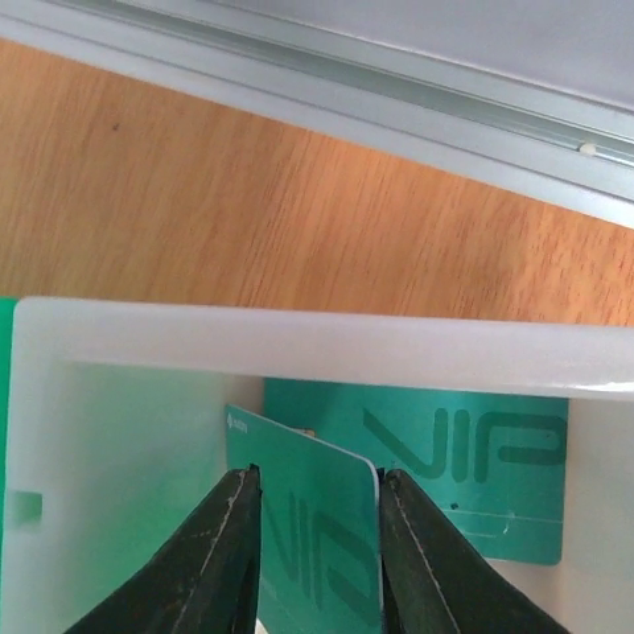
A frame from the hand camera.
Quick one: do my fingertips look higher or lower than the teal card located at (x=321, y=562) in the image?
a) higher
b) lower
a
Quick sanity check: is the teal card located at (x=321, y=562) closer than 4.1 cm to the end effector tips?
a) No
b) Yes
b
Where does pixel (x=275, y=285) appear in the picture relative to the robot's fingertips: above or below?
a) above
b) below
a
